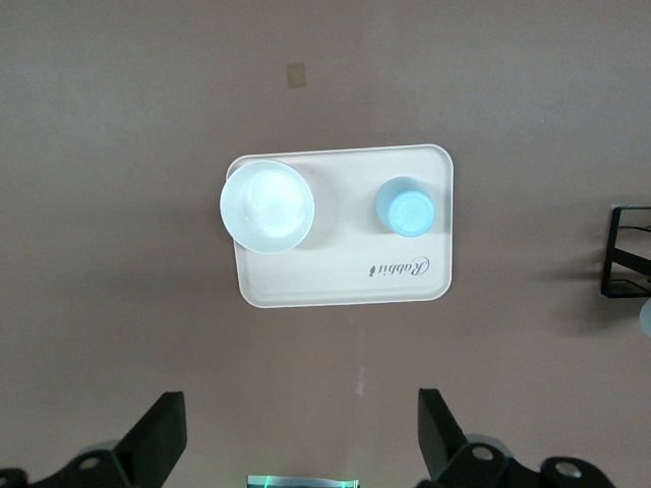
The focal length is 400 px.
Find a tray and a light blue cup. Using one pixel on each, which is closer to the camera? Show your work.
Tray: at (351, 261), depth ≈ 57.0 cm
Light blue cup: at (405, 208), depth ≈ 43.4 cm
Comparison: 43.4 < 57.0
Closer: light blue cup
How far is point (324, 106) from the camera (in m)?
0.52
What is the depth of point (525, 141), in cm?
52.2
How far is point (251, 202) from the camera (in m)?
0.53
